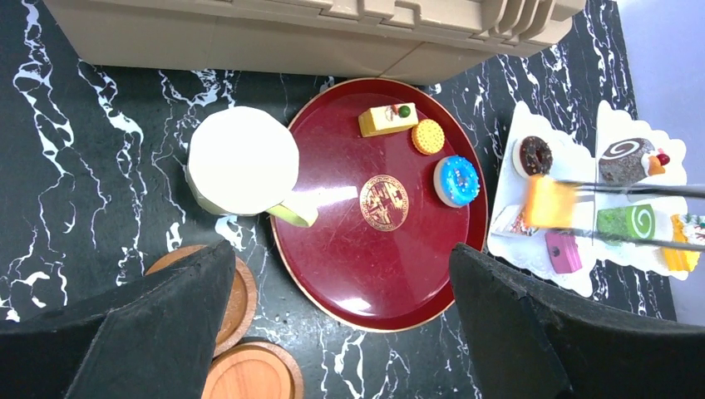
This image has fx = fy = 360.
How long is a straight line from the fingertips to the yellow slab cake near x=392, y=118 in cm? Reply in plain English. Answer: The gap between the jaw tips and the yellow slab cake near x=392, y=118 is about 30.3 cm.
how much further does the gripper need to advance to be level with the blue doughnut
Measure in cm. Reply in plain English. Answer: In the gripper's forward direction, the gap from the tips to the blue doughnut measures 23.8 cm.
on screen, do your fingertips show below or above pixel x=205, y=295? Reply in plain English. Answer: In the picture, the fingertips are above pixel x=205, y=295.
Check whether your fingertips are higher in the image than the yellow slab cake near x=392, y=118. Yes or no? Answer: No.
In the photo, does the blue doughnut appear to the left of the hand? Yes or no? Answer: No
